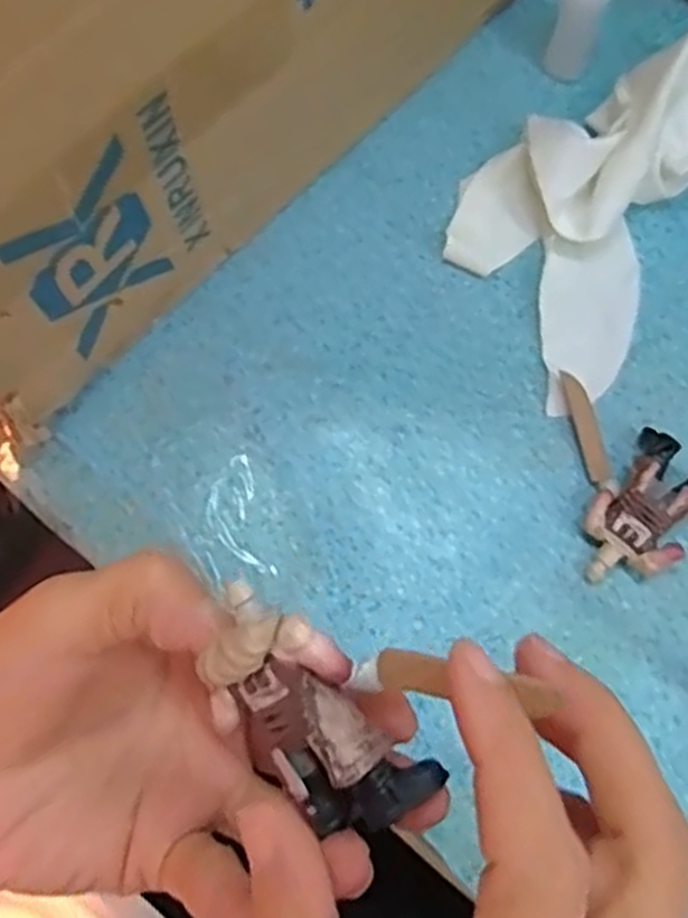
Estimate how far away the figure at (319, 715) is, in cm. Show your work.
Edges: (220, 596), (426, 805)
Actual span ≈ 6.3 cm
Span in the image = √((426 - 220)² + (805 - 596)²) = 293 px
Focal length ≈ 850 px
Depth = focal length · actual span / span in the image = 850 · 6.3 / 293 = 18.3 cm
